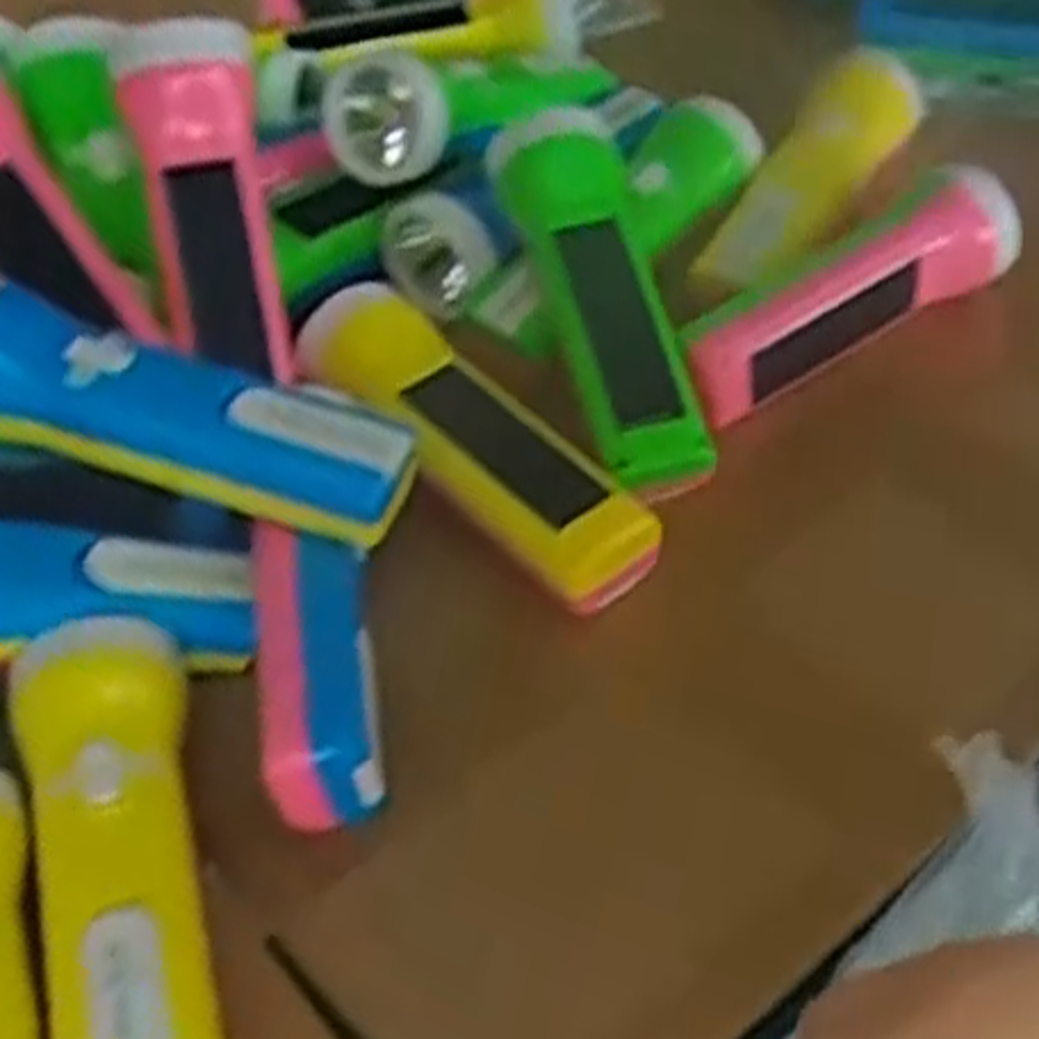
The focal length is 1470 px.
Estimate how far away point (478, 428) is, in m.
0.53
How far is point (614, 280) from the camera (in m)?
0.57
